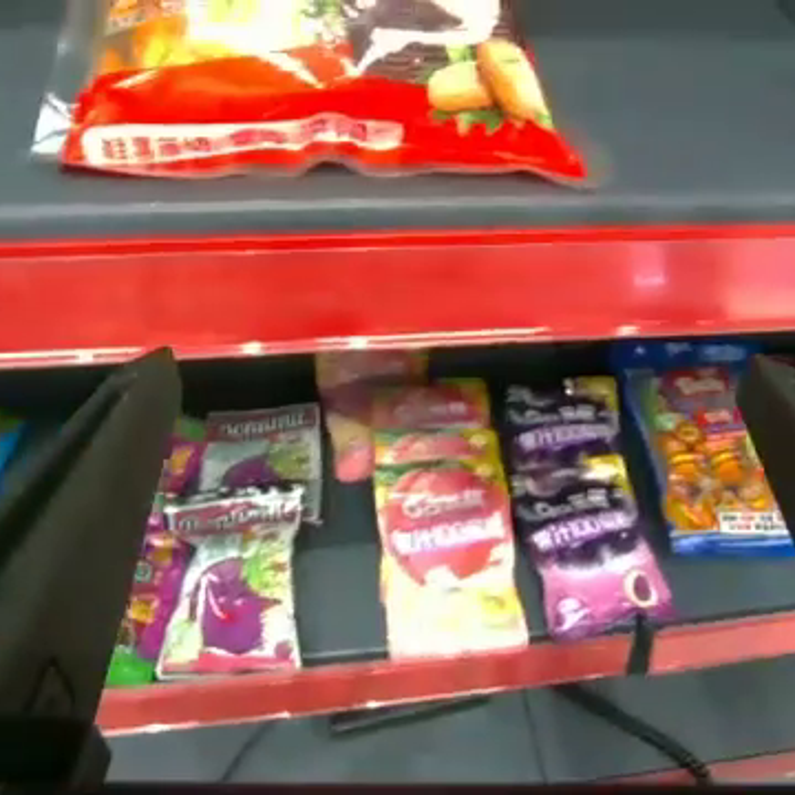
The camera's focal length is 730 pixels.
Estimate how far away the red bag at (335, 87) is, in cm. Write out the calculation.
Physical size ≈ 14.9 cm
Edges: (90, 84), (540, 91)
Apparent size = √((540 − 90)² + (91 − 84)²) = 450 px
Distance from the camera = focal length × physical size ÷ apparent size = 730 × 14.9 ÷ 450 = 24.2 cm
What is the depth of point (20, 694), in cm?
7.3
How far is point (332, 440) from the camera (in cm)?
68.1
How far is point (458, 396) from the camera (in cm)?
70.9
